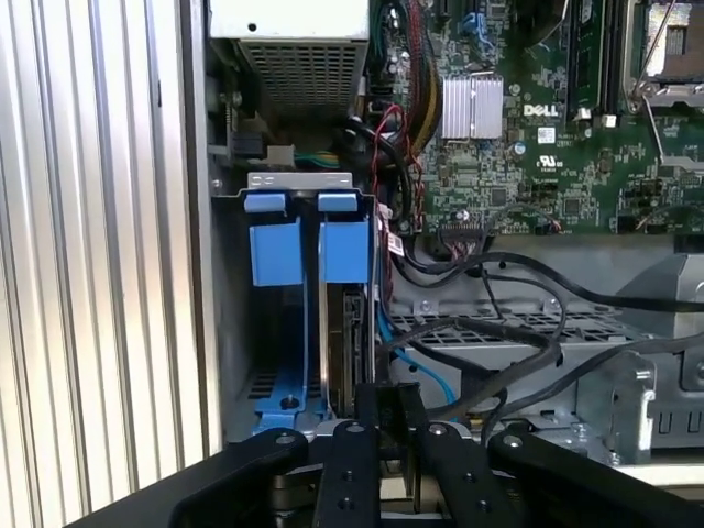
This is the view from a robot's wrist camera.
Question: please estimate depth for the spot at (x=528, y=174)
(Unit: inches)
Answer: Maybe 12.7 in.

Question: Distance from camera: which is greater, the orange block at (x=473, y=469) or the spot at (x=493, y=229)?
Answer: I can't see the orange block here.

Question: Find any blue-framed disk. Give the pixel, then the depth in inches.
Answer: (x=350, y=342), 7.8 in

